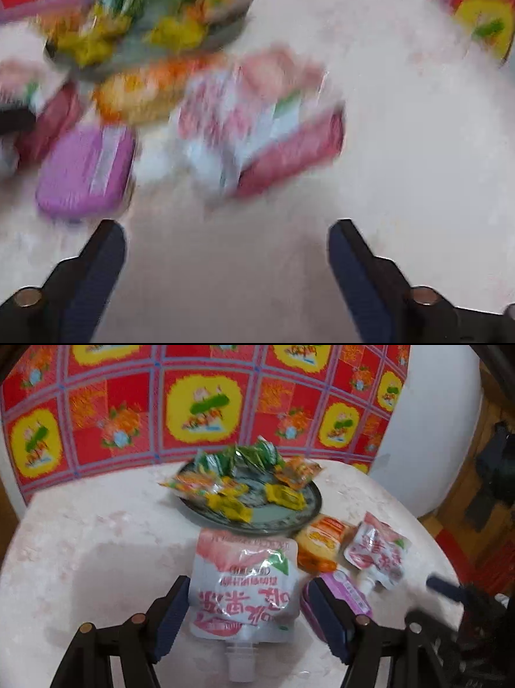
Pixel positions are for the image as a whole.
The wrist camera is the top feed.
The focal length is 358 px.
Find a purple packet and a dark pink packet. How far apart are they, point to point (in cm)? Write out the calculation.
Purple packet: pixel (85, 171), depth ≈ 15.6 cm
Dark pink packet: pixel (291, 153), depth ≈ 14.4 cm
Gap across the image ≈ 9.2 cm
Depth gap = 15.6 − 14.4 = 1.2 cm
Straight-line distance = √(gap across the image² + depth gap²) = √(9.2² + 1.2²) = 9.3 cm
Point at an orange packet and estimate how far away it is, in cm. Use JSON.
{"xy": [152, 89], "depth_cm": 18.9}
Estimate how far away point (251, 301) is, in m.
0.120
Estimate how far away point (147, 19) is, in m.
0.307
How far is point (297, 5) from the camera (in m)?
0.301
